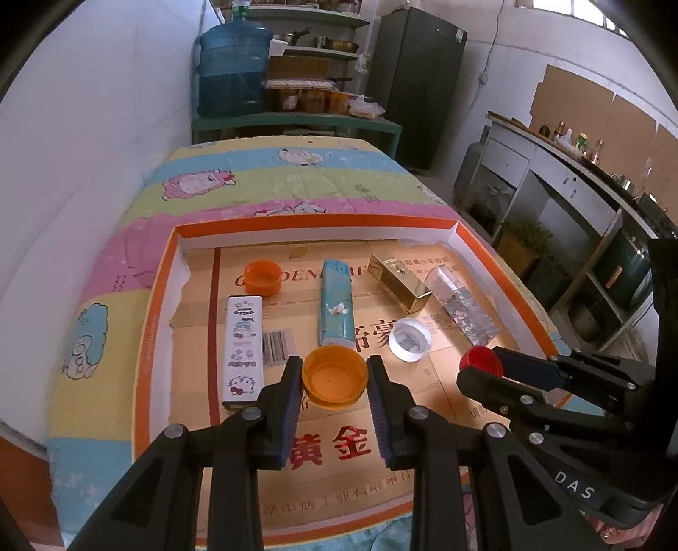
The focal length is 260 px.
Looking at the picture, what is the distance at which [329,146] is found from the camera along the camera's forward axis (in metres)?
0.509

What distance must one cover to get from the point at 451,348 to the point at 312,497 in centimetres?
14.4

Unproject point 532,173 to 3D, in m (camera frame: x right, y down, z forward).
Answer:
(0.950, -0.593, 0.890)

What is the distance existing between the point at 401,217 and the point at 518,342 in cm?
17.1

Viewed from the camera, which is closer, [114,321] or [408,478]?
[408,478]

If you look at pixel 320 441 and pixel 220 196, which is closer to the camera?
pixel 320 441

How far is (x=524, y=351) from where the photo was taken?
19.3 cm

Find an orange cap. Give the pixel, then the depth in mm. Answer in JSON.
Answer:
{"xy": [334, 377], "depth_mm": 118}

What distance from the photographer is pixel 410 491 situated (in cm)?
11.3

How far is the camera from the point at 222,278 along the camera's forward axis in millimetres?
199

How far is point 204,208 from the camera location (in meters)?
0.273

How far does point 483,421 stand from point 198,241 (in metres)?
0.271

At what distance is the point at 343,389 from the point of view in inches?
4.53

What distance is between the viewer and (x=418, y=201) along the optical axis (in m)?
0.366

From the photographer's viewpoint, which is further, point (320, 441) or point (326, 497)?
point (320, 441)

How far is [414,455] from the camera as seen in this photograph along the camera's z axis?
65 mm

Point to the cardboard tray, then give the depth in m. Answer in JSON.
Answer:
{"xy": [161, 296], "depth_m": 0.152}

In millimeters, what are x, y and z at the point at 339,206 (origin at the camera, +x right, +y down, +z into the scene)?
(4, -110, 310)

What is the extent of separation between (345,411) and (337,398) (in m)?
0.038
